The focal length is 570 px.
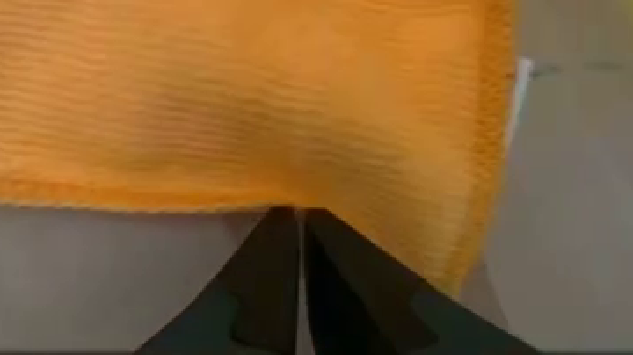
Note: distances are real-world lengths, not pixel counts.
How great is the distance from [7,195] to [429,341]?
3.29 inches

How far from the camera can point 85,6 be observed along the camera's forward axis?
0.354ft

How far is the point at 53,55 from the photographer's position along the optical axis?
10.7 cm

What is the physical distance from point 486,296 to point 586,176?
0.114 ft

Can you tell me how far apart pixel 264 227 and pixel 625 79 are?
3.62 inches

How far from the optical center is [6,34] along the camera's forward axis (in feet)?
0.345

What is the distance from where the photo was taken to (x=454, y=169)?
11.4 cm

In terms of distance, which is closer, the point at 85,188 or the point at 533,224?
the point at 85,188

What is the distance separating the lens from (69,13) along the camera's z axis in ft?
0.352

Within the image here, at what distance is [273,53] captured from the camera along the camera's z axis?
0.364 feet

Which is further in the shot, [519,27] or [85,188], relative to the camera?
[519,27]

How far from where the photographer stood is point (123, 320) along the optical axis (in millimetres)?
111

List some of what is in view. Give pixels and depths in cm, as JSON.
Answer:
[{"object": "orange towel", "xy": [95, 4], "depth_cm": 10.8}]

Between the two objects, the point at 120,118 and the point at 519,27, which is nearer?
the point at 120,118

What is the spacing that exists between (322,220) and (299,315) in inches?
0.97

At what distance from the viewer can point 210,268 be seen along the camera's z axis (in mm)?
115

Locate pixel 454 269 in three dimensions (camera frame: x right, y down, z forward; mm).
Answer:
(26, 18, 115)

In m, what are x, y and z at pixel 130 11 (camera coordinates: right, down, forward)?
(-0.037, -0.033, 0.109)
